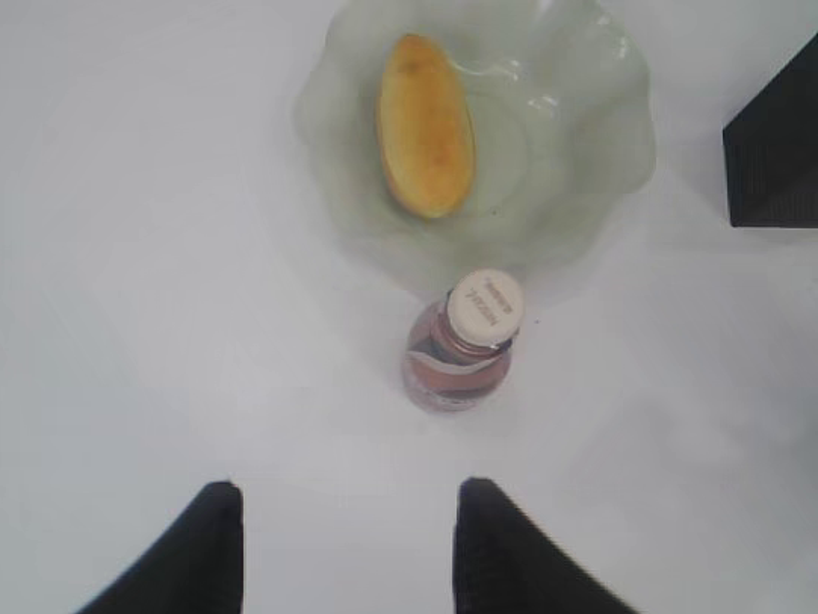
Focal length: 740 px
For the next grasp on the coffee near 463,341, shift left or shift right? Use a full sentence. From the hand's current position, the coffee near 463,341 is to the right.
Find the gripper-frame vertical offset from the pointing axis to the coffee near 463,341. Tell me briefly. Shift 1.8in down.
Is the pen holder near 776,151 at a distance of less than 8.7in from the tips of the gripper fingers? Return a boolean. false
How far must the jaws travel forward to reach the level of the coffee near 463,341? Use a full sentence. Moving straight along its axis, the tool tip reaches the level of the coffee near 463,341 after 8.0in.
